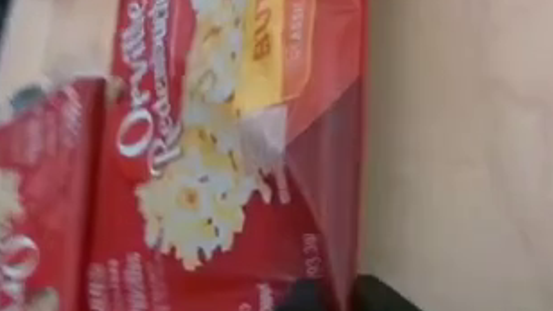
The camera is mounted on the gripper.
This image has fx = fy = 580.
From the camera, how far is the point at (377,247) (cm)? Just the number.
12.0

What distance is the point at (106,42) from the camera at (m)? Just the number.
0.220

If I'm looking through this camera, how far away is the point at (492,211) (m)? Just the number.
0.108

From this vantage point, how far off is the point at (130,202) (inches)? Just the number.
5.9

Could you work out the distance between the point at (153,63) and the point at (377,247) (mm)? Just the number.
77

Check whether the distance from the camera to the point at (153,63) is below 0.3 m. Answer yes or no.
yes

